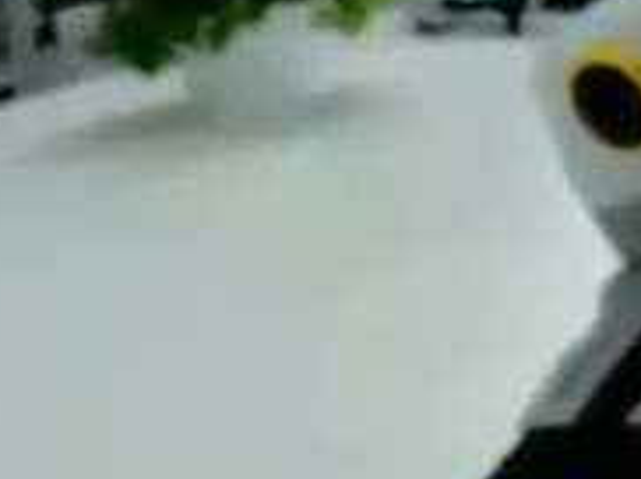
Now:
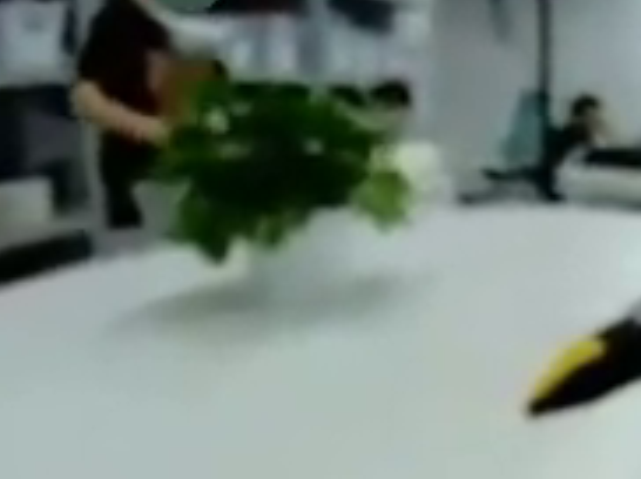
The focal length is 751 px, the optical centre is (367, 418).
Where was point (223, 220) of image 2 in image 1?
[163, 26]
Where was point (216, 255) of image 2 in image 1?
[155, 73]
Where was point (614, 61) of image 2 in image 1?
out of view
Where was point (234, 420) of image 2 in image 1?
[175, 250]
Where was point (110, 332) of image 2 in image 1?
[20, 166]
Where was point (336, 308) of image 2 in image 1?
[298, 122]
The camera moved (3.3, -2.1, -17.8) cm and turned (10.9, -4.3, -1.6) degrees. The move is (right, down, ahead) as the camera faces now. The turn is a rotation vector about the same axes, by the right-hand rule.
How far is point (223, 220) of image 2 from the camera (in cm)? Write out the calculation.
Match in image 1: (163, 26)
Lens distortion: too large to triangulate
Estimated depth ≈ 92.0 cm
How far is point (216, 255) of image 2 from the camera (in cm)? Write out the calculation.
Match in image 1: (155, 73)
Lens distortion: too large to triangulate
Estimated depth ≈ 94.6 cm
